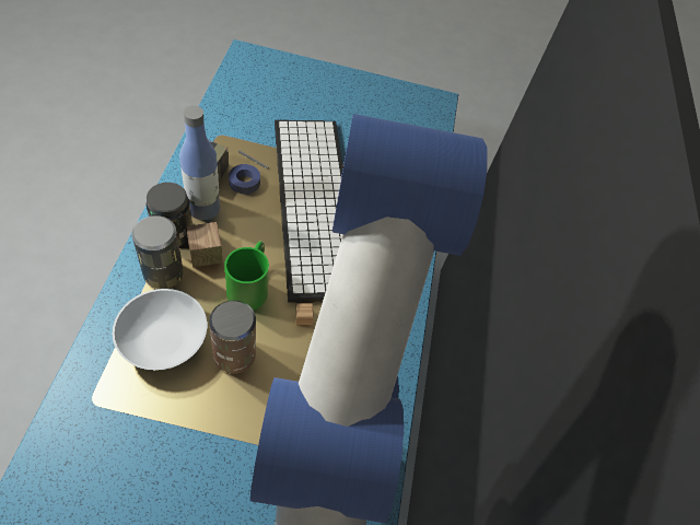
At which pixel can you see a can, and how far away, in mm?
(233, 336), 830 mm

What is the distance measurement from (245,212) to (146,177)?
1.065 meters

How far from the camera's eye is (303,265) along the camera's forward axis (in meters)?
1.040

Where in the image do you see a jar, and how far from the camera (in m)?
[171,207], 0.965 m

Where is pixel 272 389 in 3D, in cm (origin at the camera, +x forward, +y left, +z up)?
(50.7, 6.6, -10.9)

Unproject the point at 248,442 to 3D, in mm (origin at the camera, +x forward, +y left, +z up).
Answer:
(872, 149, -265)

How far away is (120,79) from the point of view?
2275mm

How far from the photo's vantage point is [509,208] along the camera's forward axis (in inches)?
49.08

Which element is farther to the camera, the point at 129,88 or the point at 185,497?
the point at 129,88

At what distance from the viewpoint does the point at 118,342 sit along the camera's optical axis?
0.894 meters

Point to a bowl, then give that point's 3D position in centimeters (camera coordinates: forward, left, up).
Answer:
(160, 329), at (94.8, 30.3, -10.8)

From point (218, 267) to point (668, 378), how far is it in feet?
2.387

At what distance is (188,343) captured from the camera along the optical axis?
36.89 inches

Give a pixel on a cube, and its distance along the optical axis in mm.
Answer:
(205,244), 993 mm

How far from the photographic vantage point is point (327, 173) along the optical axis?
1.166 m

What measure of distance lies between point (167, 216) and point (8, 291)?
1.038 meters

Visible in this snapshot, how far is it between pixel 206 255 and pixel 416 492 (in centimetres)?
86.7

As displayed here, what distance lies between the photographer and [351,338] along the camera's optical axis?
492mm

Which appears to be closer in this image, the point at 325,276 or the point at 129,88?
the point at 325,276

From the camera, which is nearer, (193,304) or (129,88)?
(193,304)

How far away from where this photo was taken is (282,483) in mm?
479
